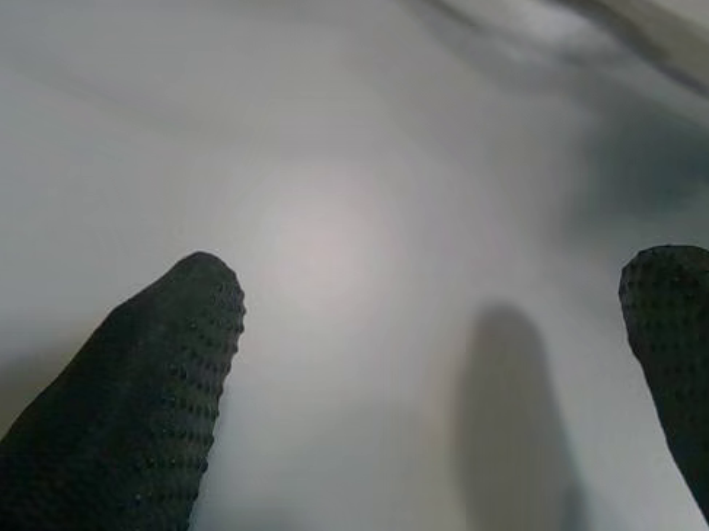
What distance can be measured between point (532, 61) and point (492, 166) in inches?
2.45

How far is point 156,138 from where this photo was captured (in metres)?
0.139

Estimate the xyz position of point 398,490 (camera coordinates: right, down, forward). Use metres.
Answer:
(0.007, 0.037, 0.100)

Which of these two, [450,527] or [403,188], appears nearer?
[450,527]

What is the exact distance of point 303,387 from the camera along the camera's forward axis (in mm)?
107

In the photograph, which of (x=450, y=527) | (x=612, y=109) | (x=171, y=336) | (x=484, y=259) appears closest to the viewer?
(x=171, y=336)

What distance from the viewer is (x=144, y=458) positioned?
66 mm

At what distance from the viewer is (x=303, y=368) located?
10.9 centimetres

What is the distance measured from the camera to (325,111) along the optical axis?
157 millimetres

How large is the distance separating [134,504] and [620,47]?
0.223m

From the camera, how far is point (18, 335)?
4.06 inches

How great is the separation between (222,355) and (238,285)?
0.019 m

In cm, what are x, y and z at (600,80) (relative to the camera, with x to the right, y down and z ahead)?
(8.4, -6.3, 19.6)

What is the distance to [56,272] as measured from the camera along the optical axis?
11.2cm

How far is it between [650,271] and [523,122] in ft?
0.296

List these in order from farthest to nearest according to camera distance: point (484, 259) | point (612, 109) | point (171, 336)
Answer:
point (612, 109)
point (484, 259)
point (171, 336)

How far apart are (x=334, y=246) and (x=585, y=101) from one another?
0.109m

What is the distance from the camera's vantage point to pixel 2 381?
0.098 m

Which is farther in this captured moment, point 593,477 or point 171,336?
point 593,477

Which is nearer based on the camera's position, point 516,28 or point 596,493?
point 596,493

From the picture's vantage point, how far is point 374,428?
10.5 cm

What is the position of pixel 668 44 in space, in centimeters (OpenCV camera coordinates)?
(12.5, -8.8, 22.5)

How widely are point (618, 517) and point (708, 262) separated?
4.8 cm
